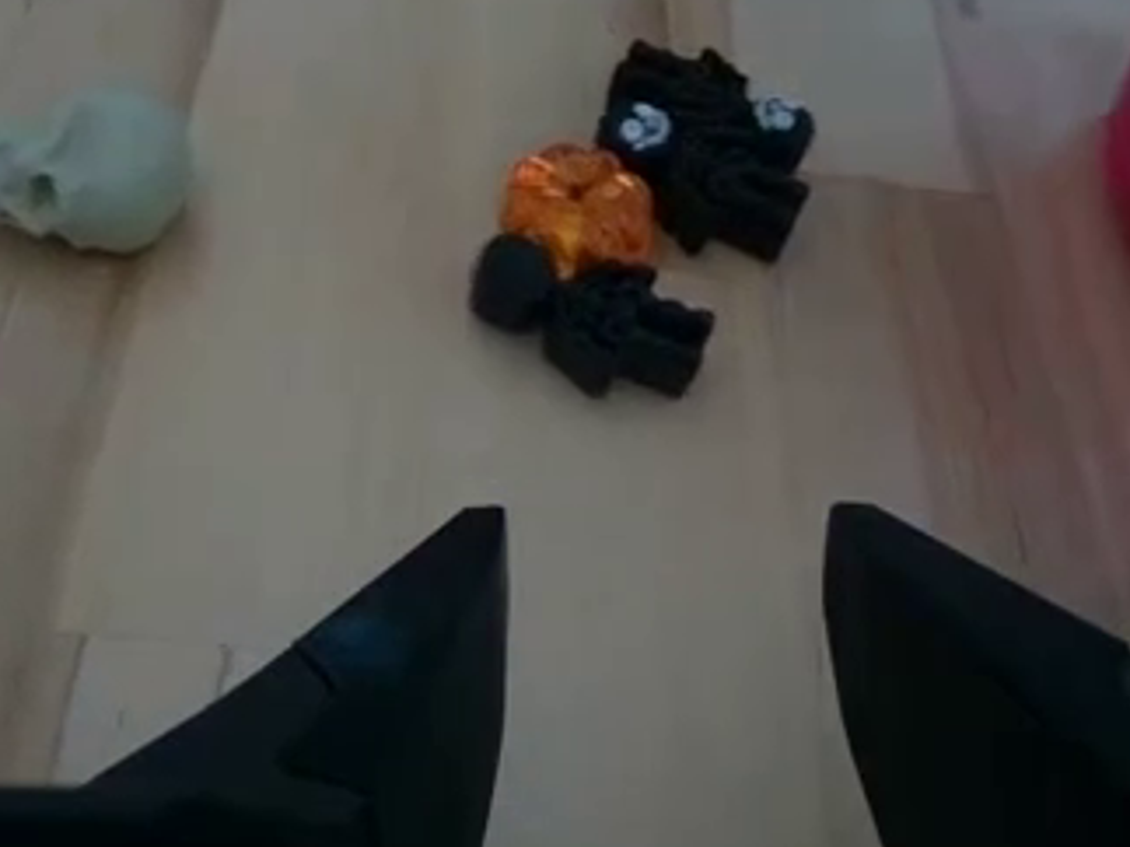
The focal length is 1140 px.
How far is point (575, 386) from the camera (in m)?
0.16
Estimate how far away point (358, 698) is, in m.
0.07
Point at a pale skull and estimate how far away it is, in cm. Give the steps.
Position in the image: (78, 180)
Edges: (47, 235), (81, 96)
Span in the image = √((81 − 47)² + (235 − 96)²) = 143 px
Actual span ≈ 2.0 cm
Distance = focal length × actual span / span in the image = 1140 × 2.0 / 143 = 15.9 cm
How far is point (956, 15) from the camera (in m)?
0.23
